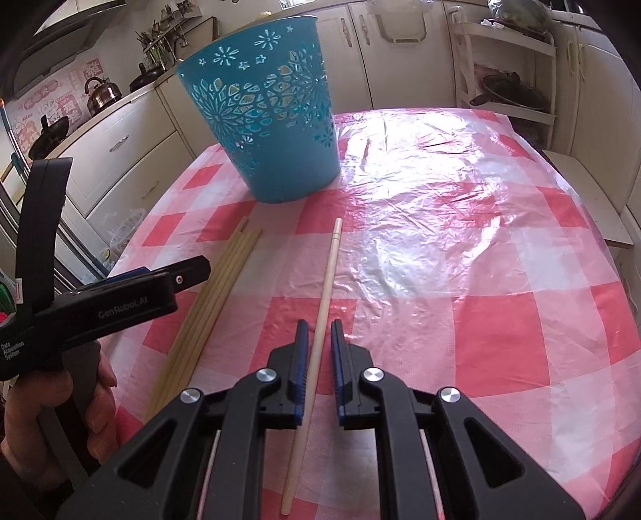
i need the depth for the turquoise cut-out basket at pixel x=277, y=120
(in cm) 15.8
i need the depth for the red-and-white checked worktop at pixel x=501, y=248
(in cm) 13.0
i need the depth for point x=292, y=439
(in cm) 9.8
